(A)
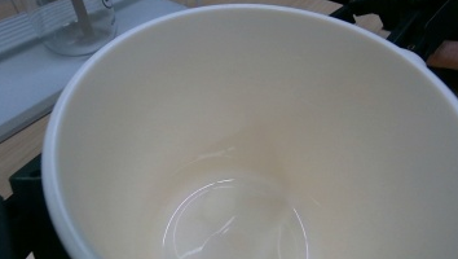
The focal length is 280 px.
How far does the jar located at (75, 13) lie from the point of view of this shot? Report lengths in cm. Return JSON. {"result_cm": 23.0}
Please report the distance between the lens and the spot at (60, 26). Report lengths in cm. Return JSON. {"result_cm": 23.5}
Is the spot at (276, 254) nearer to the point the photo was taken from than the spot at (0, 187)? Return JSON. {"result": true}
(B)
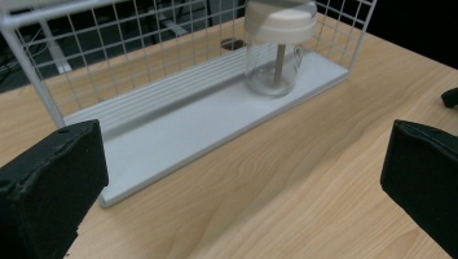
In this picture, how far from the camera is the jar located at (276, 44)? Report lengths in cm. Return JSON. {"result_cm": 32.4}
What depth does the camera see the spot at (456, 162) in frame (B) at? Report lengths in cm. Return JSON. {"result_cm": 6.6}
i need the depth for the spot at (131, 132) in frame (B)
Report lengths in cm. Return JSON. {"result_cm": 33.3}
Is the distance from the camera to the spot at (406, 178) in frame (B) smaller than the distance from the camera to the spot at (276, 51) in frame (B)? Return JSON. {"result": true}
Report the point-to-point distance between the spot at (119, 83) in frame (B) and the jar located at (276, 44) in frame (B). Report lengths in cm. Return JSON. {"result_cm": 24.1}
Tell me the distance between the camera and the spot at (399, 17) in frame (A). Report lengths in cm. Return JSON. {"result_cm": 28.0}
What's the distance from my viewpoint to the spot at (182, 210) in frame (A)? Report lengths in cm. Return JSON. {"result_cm": 14.1}
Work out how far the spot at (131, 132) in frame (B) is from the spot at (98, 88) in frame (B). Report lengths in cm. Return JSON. {"result_cm": 12.2}
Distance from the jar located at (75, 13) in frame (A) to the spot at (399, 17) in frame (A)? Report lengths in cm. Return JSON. {"result_cm": 29.9}
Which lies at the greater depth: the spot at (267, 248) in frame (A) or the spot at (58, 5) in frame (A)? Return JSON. {"result": "spot at (58, 5) in frame (A)"}
